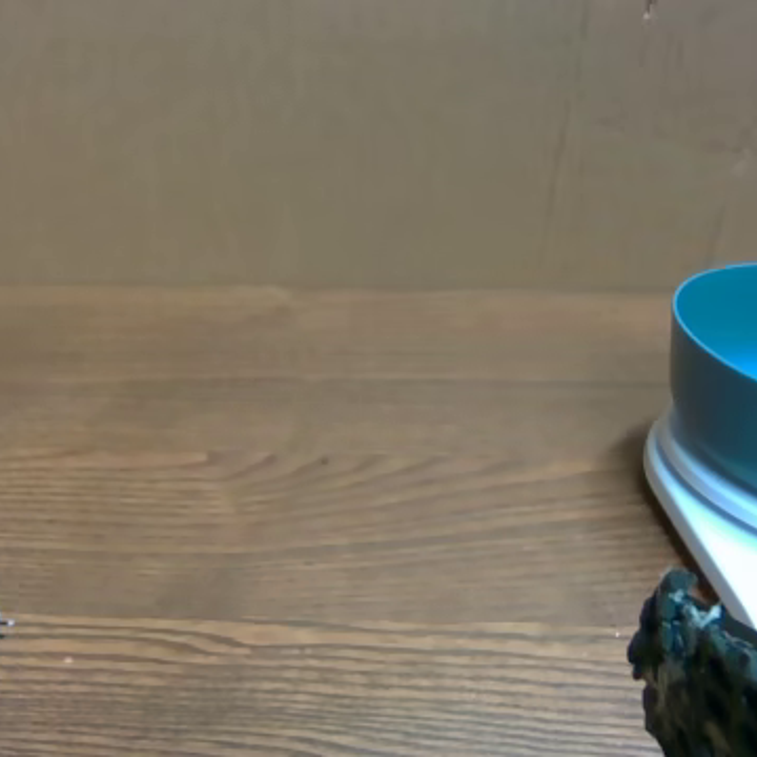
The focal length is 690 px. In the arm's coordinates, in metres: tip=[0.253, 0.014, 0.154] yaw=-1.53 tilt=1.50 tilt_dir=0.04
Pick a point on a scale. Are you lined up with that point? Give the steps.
Scale: at (743, 535)
Going straight down, the gripper lands: below the picture
Error right in the picture ≈ 0.193 m
Error up in the picture ≈ 0.168 m
Picture right, in the arm's axes = (cos(yaw), sin(yaw)) = (cos(-1.53), sin(-1.53)) = (0.041, -0.999)
Picture up, in the arm's axes = (-sin(yaw), cos(yaw)) = (0.999, 0.041)
Move = error right * picture right + error up * picture up = 0.193 * (0.041, -0.999) + 0.168 * (0.999, 0.041) = (0.176, -0.186) m
Goal = tip + move = (0.253, 0.014) + (0.176, -0.186) = (0.429, -0.172) m
Distance to move = sqrt(0.176^2 + (-0.186)^2) = 0.256 m
Lined up (within 0.02 m)? 0.256 >= 0.02, so no
